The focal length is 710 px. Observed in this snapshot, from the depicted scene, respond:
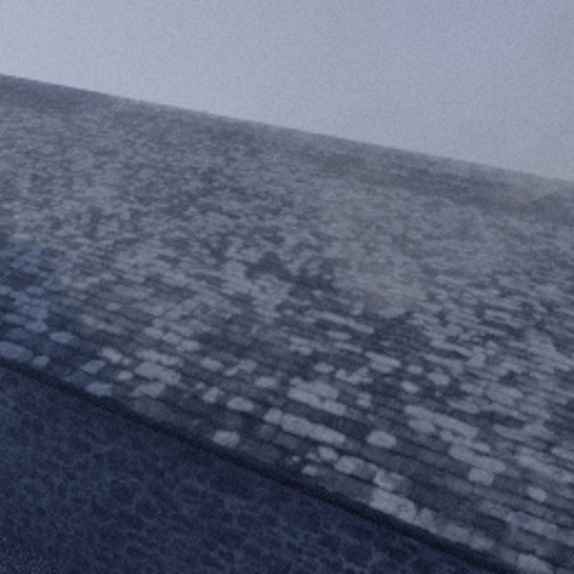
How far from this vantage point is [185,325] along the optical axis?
10.8 m

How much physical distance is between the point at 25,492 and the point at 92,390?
1.94 meters

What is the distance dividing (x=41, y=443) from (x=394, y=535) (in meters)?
5.19

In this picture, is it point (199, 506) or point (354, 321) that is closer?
point (199, 506)

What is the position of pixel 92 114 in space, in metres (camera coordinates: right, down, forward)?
(-4.88, -4.14, 18.08)

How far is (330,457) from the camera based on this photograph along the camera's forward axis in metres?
8.63

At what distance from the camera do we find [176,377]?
9.84m

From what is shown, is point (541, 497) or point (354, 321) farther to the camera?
point (354, 321)

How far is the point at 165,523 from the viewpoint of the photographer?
895cm

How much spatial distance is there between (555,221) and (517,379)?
4.95 metres

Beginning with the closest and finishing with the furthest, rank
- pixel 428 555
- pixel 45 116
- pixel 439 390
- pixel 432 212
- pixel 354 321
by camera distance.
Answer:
pixel 428 555 → pixel 439 390 → pixel 354 321 → pixel 432 212 → pixel 45 116

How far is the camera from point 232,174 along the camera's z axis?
15.3m

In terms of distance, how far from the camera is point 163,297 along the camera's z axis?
1144 cm

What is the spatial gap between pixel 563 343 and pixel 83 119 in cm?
1242

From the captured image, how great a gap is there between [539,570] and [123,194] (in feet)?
34.1

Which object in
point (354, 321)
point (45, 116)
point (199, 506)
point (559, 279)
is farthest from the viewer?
point (45, 116)

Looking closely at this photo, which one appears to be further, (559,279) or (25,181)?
(25,181)

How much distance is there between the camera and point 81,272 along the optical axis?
1203cm

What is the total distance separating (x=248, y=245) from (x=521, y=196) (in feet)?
18.0

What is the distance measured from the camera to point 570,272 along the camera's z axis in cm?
1248

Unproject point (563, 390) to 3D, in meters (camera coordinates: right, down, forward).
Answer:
(3.66, 1.45, 9.87)

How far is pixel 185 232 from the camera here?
1320 cm

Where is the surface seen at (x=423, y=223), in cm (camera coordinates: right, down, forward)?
(243, -106, 1377)
